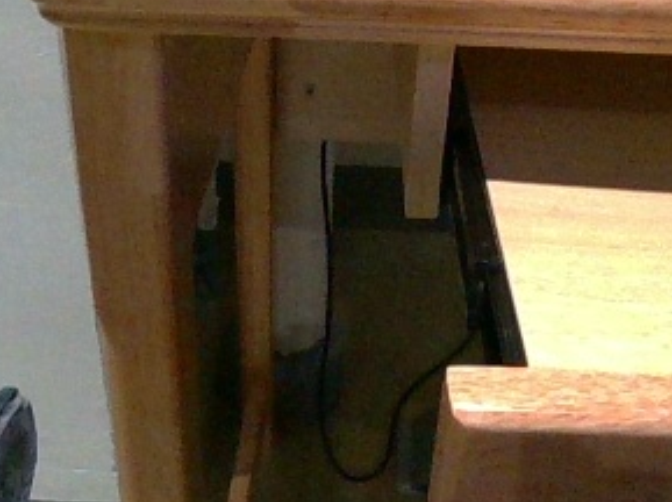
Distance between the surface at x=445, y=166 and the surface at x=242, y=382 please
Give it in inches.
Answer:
27.9 in.
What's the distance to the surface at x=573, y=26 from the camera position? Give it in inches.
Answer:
12.6 in.
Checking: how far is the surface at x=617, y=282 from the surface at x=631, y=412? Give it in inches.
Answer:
3.3 in.
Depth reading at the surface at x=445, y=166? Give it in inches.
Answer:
15.2 in.
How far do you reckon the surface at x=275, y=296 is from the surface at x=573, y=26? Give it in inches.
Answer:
29.9 in.
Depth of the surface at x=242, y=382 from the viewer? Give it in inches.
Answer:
41.5 in.
